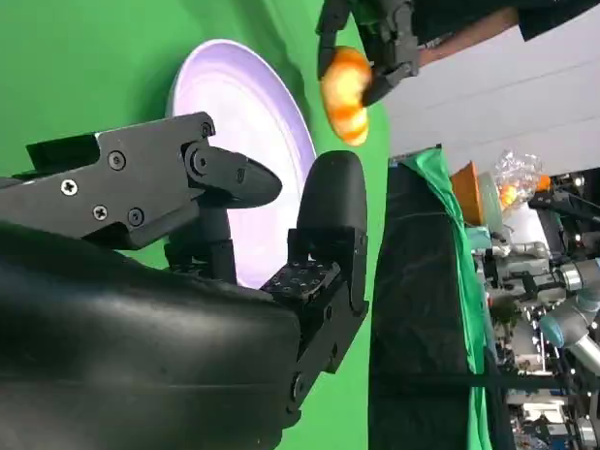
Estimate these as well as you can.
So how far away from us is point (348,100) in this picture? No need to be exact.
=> about 37 cm
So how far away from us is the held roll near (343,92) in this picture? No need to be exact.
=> about 36 cm
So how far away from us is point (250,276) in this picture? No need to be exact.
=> about 27 cm
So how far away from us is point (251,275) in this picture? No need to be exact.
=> about 27 cm
